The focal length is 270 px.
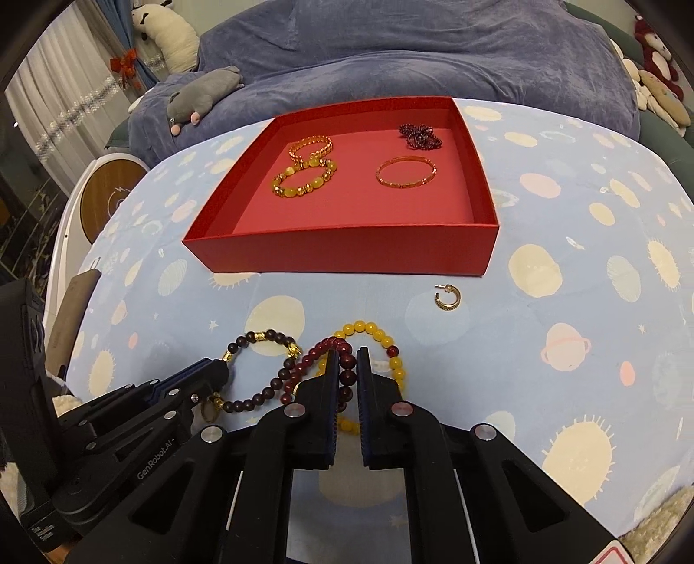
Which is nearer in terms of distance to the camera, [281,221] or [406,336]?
[406,336]

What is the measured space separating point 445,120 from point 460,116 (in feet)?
0.26

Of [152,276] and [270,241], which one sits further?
[152,276]

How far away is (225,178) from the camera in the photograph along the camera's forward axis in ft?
0.79

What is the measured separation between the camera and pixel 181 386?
0.423ft

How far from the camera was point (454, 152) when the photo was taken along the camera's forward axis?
0.26 metres

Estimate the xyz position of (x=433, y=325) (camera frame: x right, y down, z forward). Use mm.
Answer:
(55, 21, 166)

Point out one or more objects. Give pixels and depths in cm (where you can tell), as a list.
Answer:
- dark red bead bracelet (310, 353)
- dark brown bead bracelet (263, 336)
- small gold hoop earring (446, 299)
- yellow bead bracelet (368, 328)
- red box (339, 255): 18.2 cm

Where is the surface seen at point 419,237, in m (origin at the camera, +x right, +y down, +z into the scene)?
(0.042, -0.032, 0.152)

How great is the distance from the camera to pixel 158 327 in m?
0.22

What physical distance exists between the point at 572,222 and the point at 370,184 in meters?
0.20

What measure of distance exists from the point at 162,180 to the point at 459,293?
605 millimetres

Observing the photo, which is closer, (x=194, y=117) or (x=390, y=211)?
(x=390, y=211)

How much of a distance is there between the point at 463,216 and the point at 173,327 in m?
0.28

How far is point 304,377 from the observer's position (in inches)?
6.51

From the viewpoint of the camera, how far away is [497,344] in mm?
148

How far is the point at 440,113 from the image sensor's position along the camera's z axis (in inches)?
10.59

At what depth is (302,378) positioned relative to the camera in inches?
6.50
